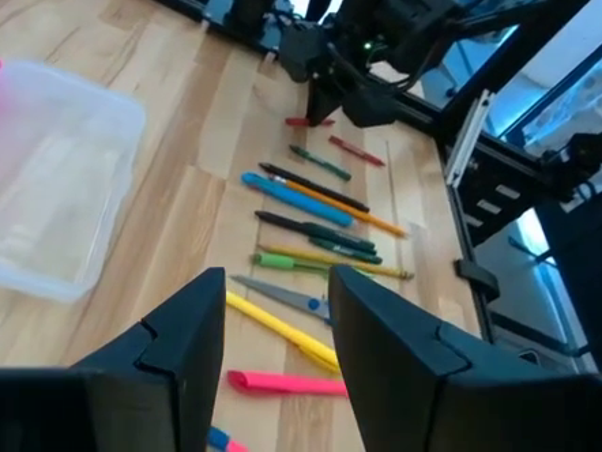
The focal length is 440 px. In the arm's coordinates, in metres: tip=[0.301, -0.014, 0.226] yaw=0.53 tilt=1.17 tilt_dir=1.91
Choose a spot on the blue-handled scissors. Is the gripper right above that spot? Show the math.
Blue-handled scissors: pixel (313, 307)
Spot straight below the gripper: below the image
Error right in the image ≈ 0.156 m
Error up in the image ≈ 0.160 m
Image right, in the arm's axes = (cos(yaw), sin(yaw)) = (cos(0.53), sin(0.53)) = (0.863, 0.506)
Image up, in the arm's axes = (-sin(yaw), cos(yaw)) = (-0.506, 0.863)
Move = error right · image right + error up · image up = 0.156 · (0.863, 0.506) + 0.160 · (-0.506, 0.863) = (0.054, 0.217) m
Target = tip + move = (0.301, -0.014) + (0.054, 0.217) = (0.355, 0.203) m
Length of the move = √(0.054² + 0.217²) = 0.224 m
Lined up (within 0.02 m)? 0.224 ≥ 0.02, so no
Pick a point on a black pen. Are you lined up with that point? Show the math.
Black pen: pixel (308, 228)
Spot straight below the gripper: below the image
Error right in the image ≈ 0.159 m
Error up in the image ≈ 0.255 m
Image right, in the arm's axes = (cos(yaw), sin(yaw)) = (cos(0.53), sin(0.53)) = (0.863, 0.506)
Image up, in the arm's axes = (-sin(yaw), cos(yaw)) = (-0.506, 0.863)
Move = error right · image right + error up · image up = 0.159 · (0.863, 0.506) + 0.255 · (-0.506, 0.863) = (0.008, 0.301) m
Target = tip + move = (0.301, -0.014) + (0.008, 0.301) = (0.309, 0.287) m
Length of the move = √(0.008² + 0.301²) = 0.301 m
Lined up (within 0.02 m)? 0.301 ≥ 0.02, so no
